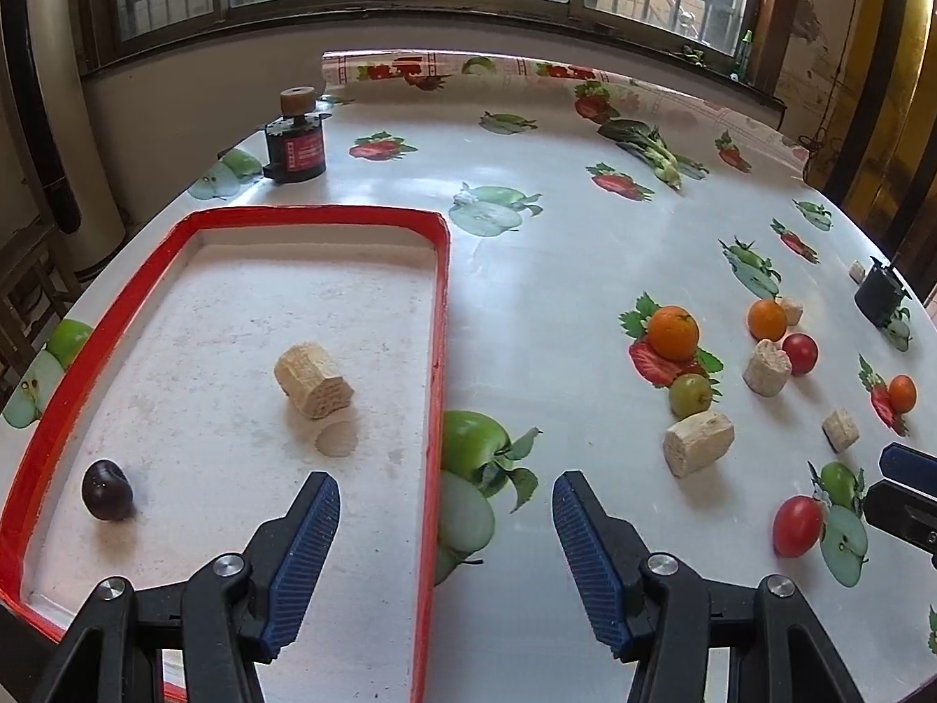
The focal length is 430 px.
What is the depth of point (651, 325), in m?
0.253
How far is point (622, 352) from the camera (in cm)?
25.5
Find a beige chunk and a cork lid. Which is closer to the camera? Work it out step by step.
Beige chunk: pixel (315, 382), depth ≈ 19.2 cm
Cork lid: pixel (298, 101), depth ≈ 32.6 cm
Comparison: 19.2 < 32.6
Answer: beige chunk
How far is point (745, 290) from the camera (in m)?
0.317
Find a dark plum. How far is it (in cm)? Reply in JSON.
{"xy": [107, 501], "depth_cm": 14.3}
